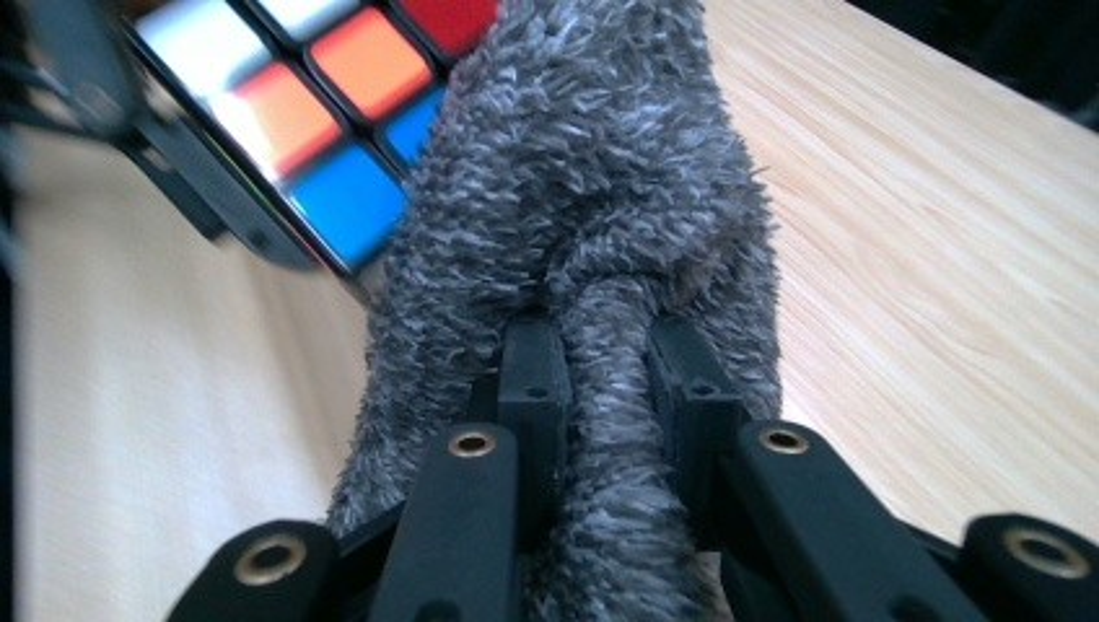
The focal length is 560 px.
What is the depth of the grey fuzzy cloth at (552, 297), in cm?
10.3
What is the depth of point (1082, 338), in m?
0.258
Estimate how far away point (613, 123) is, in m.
0.090
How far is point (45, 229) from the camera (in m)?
0.252
